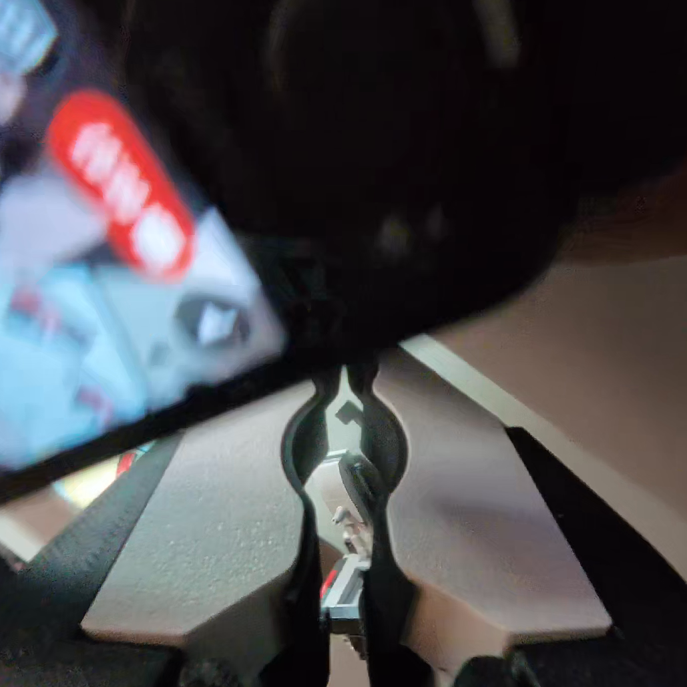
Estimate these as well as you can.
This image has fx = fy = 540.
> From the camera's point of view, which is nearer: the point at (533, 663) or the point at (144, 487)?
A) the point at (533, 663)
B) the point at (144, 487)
A
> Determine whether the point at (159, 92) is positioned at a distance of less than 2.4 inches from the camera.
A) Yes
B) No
A
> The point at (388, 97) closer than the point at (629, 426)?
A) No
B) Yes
B
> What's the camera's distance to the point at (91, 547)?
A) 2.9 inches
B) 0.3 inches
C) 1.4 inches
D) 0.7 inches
A
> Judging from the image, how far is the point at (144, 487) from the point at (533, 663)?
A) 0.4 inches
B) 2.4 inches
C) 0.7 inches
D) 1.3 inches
B
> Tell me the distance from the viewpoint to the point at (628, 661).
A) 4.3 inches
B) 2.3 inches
B
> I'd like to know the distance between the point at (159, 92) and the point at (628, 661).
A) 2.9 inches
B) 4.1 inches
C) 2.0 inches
A
